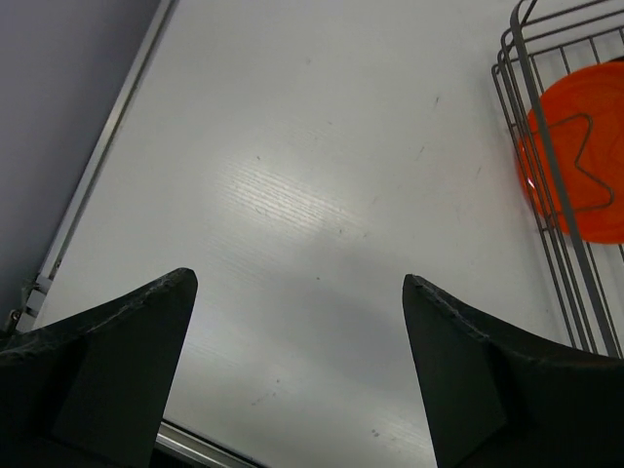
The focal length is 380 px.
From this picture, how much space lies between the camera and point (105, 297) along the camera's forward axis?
416 mm

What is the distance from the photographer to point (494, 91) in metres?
0.399

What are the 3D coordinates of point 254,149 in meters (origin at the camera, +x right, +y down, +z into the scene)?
(-0.061, -0.094, 0.408)

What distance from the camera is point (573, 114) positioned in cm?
32.7

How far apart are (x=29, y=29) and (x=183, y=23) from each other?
14.4 cm

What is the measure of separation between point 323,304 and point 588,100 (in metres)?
0.301

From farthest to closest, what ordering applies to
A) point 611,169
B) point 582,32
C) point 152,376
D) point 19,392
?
point 582,32 > point 611,169 > point 152,376 > point 19,392

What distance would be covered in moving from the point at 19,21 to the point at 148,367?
13.90 inches

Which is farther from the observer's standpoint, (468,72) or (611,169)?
(468,72)

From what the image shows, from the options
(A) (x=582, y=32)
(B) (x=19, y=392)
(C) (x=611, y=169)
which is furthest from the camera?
(A) (x=582, y=32)

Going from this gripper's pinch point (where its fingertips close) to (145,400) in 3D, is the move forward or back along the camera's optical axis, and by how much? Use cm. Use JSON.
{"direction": "back", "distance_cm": 4.1}

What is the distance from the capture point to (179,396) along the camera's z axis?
413 mm

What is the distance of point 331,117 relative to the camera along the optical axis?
1.329ft

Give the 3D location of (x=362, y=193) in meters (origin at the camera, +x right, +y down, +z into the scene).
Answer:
(0.053, -0.046, 0.404)

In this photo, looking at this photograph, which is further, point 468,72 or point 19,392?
point 468,72

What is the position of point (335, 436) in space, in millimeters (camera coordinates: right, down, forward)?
(25, 213, 408)

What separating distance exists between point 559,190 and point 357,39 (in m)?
0.249

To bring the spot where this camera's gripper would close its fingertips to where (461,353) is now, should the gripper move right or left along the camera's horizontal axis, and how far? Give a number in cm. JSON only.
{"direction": "right", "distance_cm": 4.1}

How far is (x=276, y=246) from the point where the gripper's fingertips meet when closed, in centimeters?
26.1

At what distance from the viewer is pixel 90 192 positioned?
42.5cm

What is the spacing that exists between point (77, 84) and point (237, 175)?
7.36 inches

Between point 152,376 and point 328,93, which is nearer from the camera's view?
point 152,376

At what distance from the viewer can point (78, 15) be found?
360mm

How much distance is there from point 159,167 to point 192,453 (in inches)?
12.26

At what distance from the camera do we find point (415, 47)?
401 millimetres

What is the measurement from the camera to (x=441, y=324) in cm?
10.3

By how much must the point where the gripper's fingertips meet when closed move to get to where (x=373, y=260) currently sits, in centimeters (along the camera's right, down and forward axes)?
(7.1, 0.8, 25.5)
